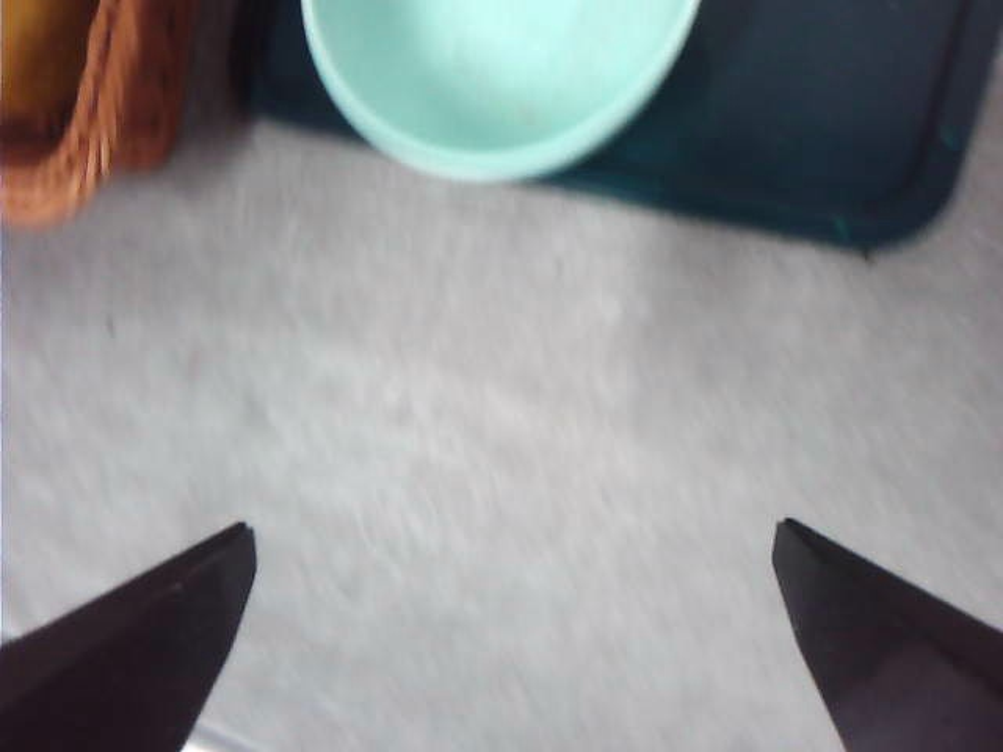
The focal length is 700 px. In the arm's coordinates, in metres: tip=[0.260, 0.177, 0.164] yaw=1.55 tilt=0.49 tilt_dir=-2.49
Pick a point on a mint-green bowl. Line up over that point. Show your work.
Mint-green bowl: pixel (472, 90)
Spot straight below the gripper: (634, 460)
Error right in the image ≈ -0.057 m
Error up in the image ≈ 0.133 m
Image right, in the arm's axes = (cos(yaw), sin(yaw)) = (cos(1.55), sin(1.55)) = (0.021, 1.000)
Image up, in the arm's axes = (-sin(yaw), cos(yaw)) = (-1.000, 0.021)
Move = error right × image right + error up × image up = -0.057 × (0.021, 1.000) + 0.133 × (-1.000, 0.021) = (-0.134, -0.054) m
Goal = tip + move = (0.260, 0.177) + (-0.134, -0.054) = (0.126, 0.123) m
Length of the move = √((-0.134)² + (-0.054)²) = 0.144 m
Lined up to begin with (within 0.02 m)? 0.144 ≥ 0.02, so no
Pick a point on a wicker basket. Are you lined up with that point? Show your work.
Wicker basket: pixel (127, 110)
Spot straight below the gripper: (634, 460)
Error right in the image ≈ -0.161 m
Error up in the image ≈ 0.118 m
Image right, in the arm's axes = (cos(yaw), sin(yaw)) = (cos(1.55), sin(1.55)) = (0.021, 1.000)
Image up, in the arm's axes = (-sin(yaw), cos(yaw)) = (-1.000, 0.021)
Move = error right × image right + error up × image up = -0.161 × (0.021, 1.000) + 0.118 × (-1.000, 0.021) = (-0.121, -0.159) m
Goal = tip + move = (0.260, 0.177) + (-0.121, -0.159) = (0.139, 0.018) m
Length of the move = √((-0.121)² + (-0.159)²) = 0.200 m
Lined up (within 0.02 m)? 0.200 ≥ 0.02, so no
